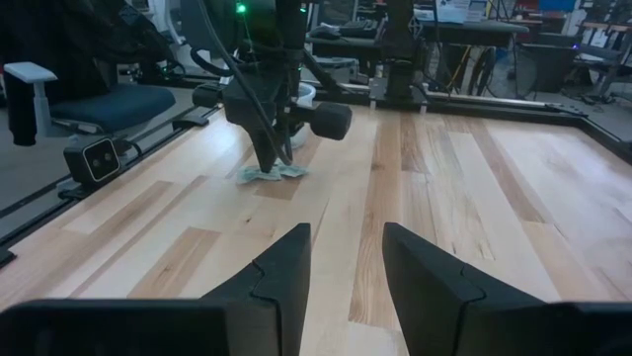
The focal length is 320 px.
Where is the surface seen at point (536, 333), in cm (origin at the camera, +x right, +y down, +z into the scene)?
(2.9, 2.0, 4.2)

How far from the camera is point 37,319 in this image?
0.035 meters

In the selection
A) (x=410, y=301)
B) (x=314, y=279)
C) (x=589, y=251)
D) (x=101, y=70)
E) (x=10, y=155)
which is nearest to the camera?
(x=410, y=301)

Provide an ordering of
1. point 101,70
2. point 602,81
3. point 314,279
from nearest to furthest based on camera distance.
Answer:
point 314,279
point 101,70
point 602,81

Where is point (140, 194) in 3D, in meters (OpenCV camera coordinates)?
(-0.208, 0.016, 0.374)

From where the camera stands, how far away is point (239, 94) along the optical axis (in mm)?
301

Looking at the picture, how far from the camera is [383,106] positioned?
0.698 m

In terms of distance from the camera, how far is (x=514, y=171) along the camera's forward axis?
46.3cm

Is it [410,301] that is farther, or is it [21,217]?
[21,217]

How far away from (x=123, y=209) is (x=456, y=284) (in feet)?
1.219

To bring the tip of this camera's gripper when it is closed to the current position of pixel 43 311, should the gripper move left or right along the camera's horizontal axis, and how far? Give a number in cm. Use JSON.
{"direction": "left", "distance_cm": 4.1}

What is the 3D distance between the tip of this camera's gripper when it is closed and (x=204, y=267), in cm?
21.1

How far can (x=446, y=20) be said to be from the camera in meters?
1.087

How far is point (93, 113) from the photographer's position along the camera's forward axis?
49.03 inches

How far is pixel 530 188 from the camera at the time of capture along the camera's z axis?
0.425m

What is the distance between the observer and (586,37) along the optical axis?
10.925 ft

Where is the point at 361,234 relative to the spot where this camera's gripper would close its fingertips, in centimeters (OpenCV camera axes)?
(3.5, 3.7, 21.8)

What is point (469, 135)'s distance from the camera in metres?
0.579

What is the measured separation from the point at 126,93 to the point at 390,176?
150.6cm

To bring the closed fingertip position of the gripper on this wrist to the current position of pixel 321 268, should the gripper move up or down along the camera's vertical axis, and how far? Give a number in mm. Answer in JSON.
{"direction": "down", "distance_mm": 60}

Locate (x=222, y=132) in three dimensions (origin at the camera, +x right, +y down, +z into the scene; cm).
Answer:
(-16.2, -8.3, 54.9)

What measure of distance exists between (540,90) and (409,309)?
4253 millimetres

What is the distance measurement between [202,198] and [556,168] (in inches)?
19.98

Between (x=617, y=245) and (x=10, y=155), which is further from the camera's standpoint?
(x=10, y=155)

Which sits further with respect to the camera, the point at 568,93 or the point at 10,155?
the point at 568,93

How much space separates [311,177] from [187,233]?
6.76 inches

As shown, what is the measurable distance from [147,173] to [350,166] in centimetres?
27.3
